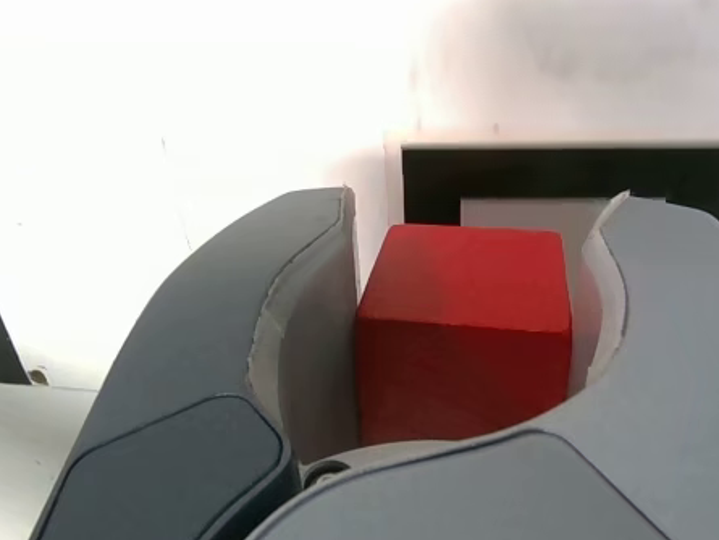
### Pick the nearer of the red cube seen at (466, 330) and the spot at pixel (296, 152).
The red cube seen at (466, 330) is nearer the lens.

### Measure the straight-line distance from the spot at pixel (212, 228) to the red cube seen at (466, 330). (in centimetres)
Approximately 12.8 centimetres.

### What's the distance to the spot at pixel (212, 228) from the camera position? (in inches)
The spot at pixel (212, 228) sits about 8.7 inches away.

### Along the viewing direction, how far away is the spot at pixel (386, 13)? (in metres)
I'd say 0.174 metres.

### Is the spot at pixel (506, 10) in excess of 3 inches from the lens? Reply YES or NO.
YES.

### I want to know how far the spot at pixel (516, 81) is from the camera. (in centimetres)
Somewhere near 17.8 centimetres.

